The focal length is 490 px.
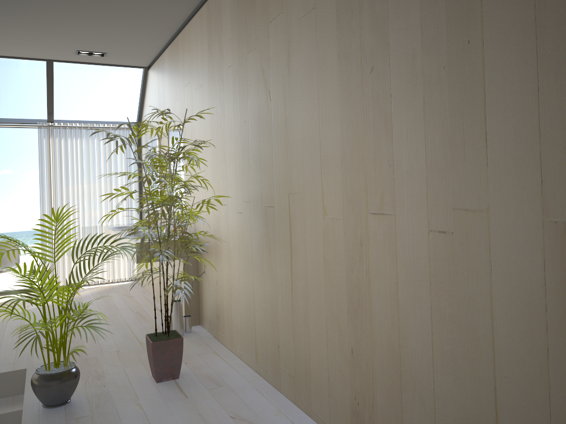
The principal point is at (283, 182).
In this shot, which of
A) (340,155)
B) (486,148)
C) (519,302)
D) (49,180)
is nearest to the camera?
(519,302)

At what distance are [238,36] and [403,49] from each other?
1754 millimetres

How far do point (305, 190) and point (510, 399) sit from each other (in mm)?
1366

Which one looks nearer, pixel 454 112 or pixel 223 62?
pixel 454 112

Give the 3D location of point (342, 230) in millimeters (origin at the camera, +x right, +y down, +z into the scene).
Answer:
(271, 219, 2235)

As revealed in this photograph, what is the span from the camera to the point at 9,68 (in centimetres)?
1504

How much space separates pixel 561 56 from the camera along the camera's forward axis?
1.28 m

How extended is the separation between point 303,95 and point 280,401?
170cm

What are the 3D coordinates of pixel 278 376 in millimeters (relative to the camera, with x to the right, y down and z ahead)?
(-28, 1147, 2896)

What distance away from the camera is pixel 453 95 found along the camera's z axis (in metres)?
1.61

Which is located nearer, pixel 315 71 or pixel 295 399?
pixel 315 71

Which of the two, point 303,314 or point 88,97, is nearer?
point 303,314

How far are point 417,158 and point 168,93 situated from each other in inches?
153

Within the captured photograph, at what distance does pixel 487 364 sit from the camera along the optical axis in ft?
4.97

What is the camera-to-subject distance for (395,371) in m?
1.92

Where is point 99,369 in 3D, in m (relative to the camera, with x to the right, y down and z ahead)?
(-1.25, 1.28, 3.33)

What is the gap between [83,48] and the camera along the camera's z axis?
5218 millimetres

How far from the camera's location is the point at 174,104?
4.98 meters

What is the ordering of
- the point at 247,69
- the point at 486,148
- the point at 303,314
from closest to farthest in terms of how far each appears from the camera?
the point at 486,148 < the point at 303,314 < the point at 247,69

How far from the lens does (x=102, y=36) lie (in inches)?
191

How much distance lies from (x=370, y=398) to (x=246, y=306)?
1408mm

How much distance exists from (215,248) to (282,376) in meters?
1.33

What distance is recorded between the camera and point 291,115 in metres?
2.66
